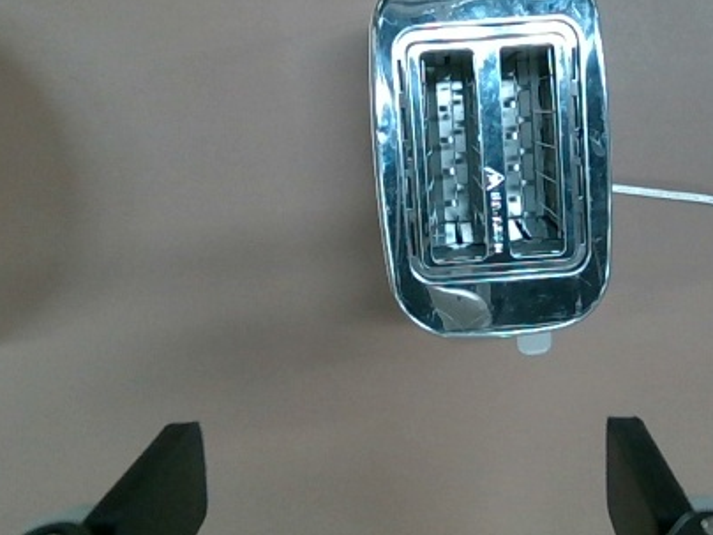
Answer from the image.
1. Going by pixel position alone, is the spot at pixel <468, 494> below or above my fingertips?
In the camera image, the spot at pixel <468, 494> is below the fingertips.
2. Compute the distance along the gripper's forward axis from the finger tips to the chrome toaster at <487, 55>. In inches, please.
About 11.4 inches along the axis.
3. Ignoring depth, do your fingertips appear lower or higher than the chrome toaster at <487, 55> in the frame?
The fingertips are lower in the frame.
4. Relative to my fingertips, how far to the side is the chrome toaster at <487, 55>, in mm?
From here, 37 millimeters to the right.
